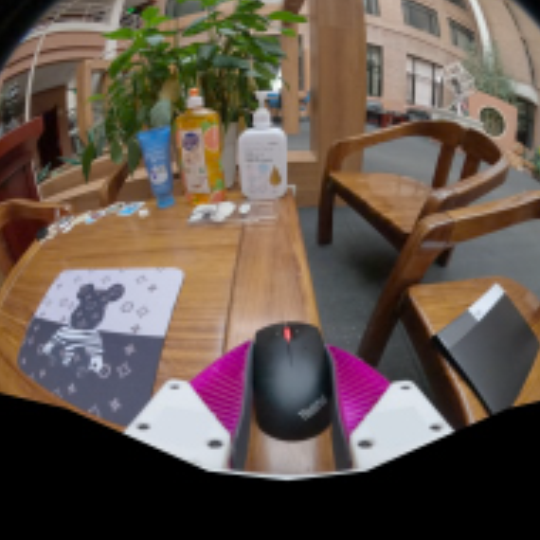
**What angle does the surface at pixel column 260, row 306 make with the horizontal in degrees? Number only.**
0

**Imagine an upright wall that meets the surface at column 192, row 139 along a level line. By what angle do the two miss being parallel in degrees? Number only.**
3

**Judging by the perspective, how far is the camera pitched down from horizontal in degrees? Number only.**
40

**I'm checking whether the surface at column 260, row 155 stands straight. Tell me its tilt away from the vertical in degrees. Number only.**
2

